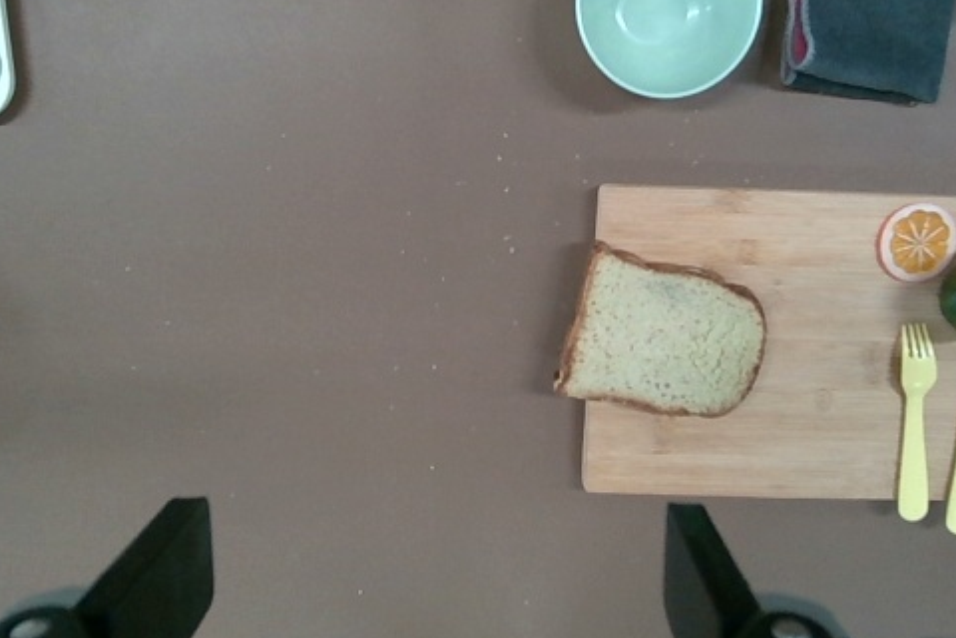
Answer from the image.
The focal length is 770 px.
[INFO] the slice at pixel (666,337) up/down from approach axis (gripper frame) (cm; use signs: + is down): 5.6
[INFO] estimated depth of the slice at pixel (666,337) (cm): 55.7
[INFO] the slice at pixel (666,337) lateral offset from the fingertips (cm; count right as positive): 13.7
